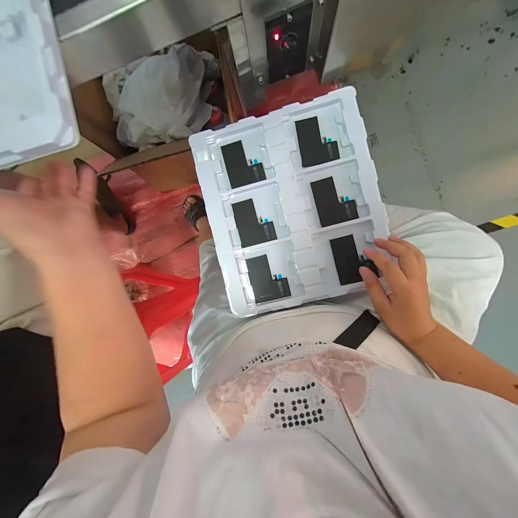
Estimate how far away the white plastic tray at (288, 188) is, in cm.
37.2
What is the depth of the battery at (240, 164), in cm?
38.3
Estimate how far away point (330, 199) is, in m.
0.370
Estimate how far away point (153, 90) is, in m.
0.592
